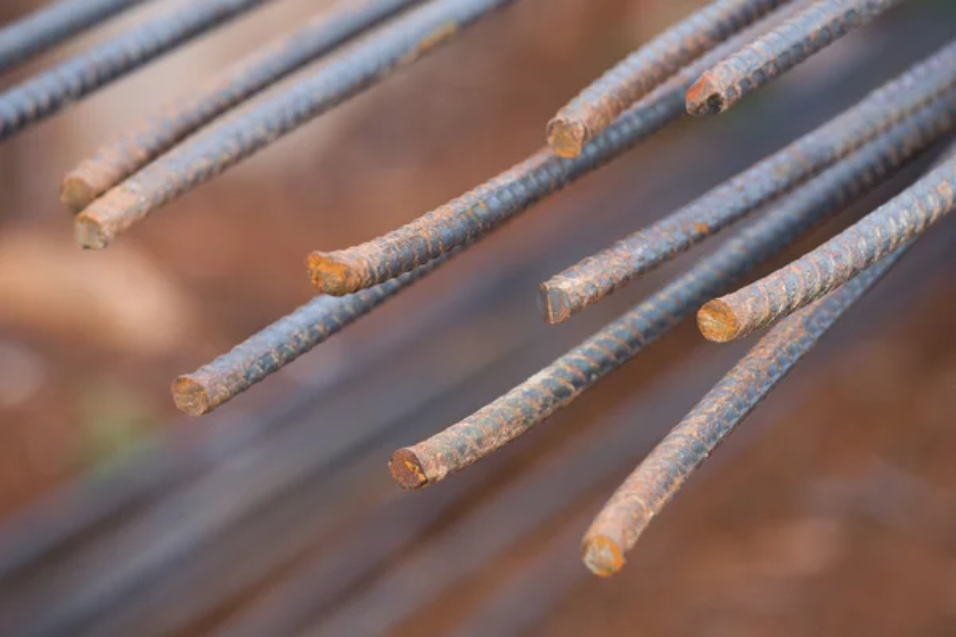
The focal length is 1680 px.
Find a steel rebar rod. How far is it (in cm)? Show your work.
Location: (666, 306)
Endpoints: (399, 483), (953, 110)
Size in pixels = √((953 - 399)² + (483 - 110)²) = 668 px
Actual size ≈ 20.0 cm
Distance = focal length × actual size / size in pixels = 1680 × 20.0 / 668 = 50.3 cm
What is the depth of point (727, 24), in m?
0.527
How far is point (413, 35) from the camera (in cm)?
60.5
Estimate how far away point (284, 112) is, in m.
0.573
